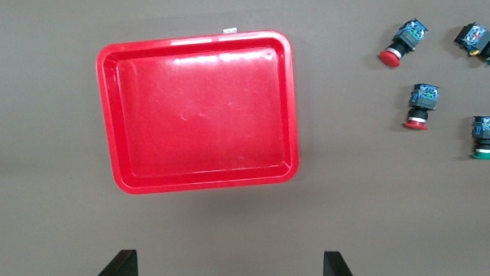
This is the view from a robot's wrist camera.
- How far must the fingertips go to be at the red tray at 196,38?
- roughly 17.3 inches
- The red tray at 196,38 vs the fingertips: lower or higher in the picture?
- higher
